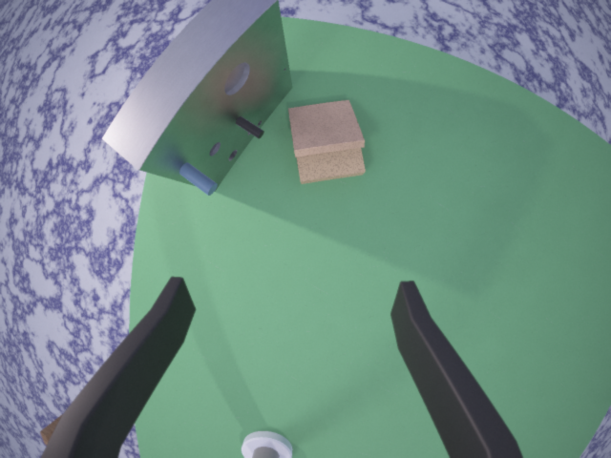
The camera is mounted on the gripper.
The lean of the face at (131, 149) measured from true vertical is 90°.
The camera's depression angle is 88°.
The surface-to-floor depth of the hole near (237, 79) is 0.7 cm.
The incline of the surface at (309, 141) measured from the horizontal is 29°.
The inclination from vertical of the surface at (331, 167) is 90°.
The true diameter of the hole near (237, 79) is 3.7 cm.
